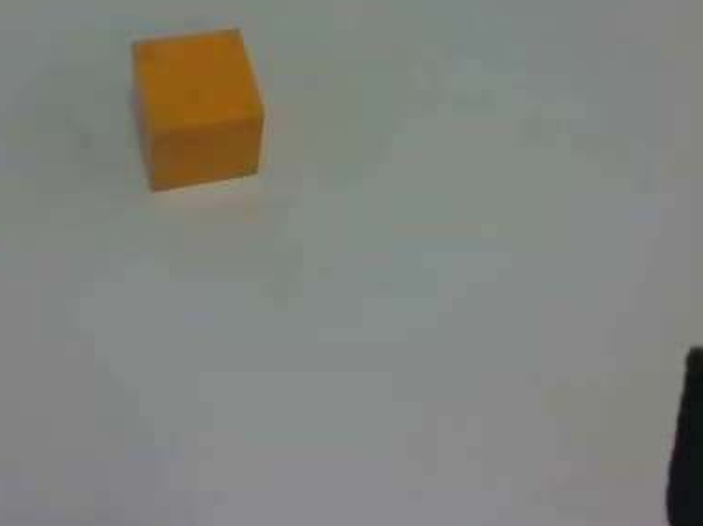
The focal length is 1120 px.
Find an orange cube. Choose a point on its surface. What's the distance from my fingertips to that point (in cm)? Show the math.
Where the fingertips would meet: pixel (314, 385), depth ~ 12.4 cm
Orange cube: pixel (196, 99), depth ~ 38.3 cm
Ahead = object depth - fingertip depth = 38.3 - 12.4 = 25.9 cm
Right of the fingertips ~ -3.3 cm
Down from the fingertips ~ -3.4 cm
Straight-line distance = sqrt(ahead**2 + right**2 + down**2) = sqrt(25.9**2 + (-3.3)**2 + (-3.4)**2) = 26.3 cm
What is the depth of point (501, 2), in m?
0.474
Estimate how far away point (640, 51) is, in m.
0.465
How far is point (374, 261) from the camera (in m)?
0.399
